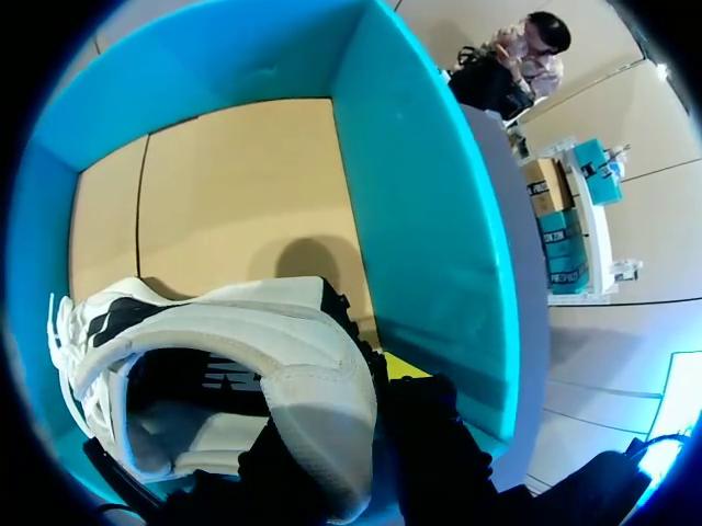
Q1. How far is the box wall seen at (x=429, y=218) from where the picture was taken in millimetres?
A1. 106 mm, roughly.

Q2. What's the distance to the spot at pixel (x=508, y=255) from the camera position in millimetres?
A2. I'd estimate 74 mm.

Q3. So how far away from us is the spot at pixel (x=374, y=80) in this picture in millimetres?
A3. About 115 mm.

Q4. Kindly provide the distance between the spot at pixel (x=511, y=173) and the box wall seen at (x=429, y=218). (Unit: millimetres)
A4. About 314 mm, straight-line.

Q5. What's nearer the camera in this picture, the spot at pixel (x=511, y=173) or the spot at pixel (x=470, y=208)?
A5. It looks like the spot at pixel (x=470, y=208) is nearer.

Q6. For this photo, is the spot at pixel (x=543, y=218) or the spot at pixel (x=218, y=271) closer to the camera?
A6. The spot at pixel (x=218, y=271) is nearer the lens.

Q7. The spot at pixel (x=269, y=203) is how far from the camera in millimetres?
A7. Around 175 mm.

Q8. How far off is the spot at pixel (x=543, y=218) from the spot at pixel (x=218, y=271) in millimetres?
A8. 1302 mm or so.

